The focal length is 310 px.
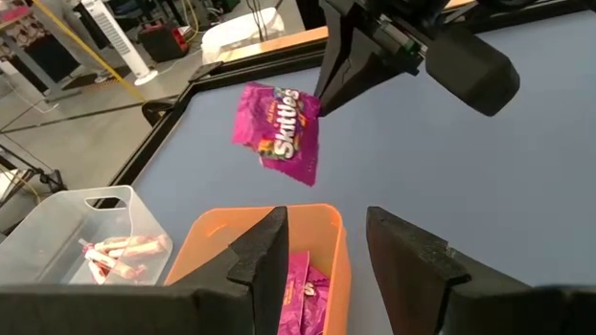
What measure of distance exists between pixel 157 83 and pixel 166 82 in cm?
15.2

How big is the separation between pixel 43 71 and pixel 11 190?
2.696 m

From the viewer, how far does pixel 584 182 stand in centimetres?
24.1

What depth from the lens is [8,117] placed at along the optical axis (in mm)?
4235

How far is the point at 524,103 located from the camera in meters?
0.322

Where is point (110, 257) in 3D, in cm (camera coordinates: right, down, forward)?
(-20.3, 9.8, 33.4)

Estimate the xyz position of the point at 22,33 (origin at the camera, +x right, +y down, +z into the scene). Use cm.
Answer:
(-353.8, -172.9, 401.3)

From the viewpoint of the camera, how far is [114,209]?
34.3cm

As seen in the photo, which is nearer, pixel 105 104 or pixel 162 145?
pixel 162 145

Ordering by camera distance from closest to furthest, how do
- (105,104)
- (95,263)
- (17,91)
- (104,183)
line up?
(95,263)
(104,183)
(105,104)
(17,91)

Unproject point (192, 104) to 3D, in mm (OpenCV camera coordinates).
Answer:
(-205, -122, 605)

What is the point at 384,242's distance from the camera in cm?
9.0

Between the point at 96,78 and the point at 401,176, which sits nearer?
the point at 401,176

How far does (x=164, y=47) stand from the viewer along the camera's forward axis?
395.5 centimetres

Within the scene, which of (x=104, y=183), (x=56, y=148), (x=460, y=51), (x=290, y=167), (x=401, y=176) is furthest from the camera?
(x=56, y=148)

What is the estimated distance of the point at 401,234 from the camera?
0.264 ft

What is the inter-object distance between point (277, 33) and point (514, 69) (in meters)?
1.658

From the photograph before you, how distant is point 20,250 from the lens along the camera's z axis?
32.2 cm

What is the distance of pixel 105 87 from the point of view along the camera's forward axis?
4.169 metres

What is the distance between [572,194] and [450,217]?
9.1cm

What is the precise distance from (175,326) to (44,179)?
3287 mm

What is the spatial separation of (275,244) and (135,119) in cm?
341.0

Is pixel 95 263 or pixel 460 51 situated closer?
pixel 460 51
